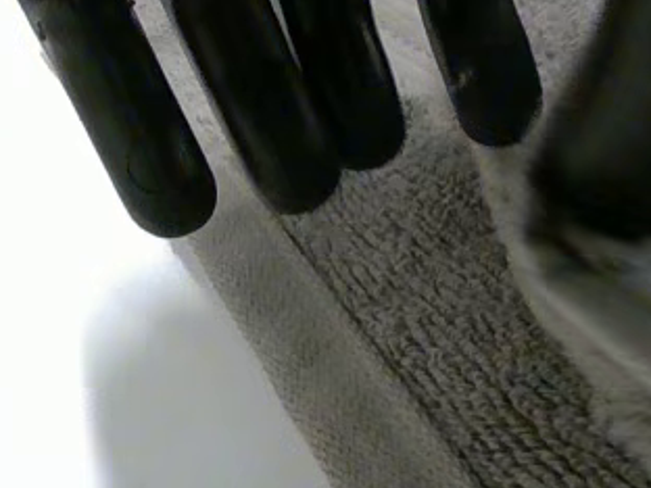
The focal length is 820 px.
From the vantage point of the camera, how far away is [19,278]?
36.5 cm

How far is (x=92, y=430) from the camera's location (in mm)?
301

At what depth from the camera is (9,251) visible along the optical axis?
14.96 inches

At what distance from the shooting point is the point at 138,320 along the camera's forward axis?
332mm

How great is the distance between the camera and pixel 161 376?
0.310 metres
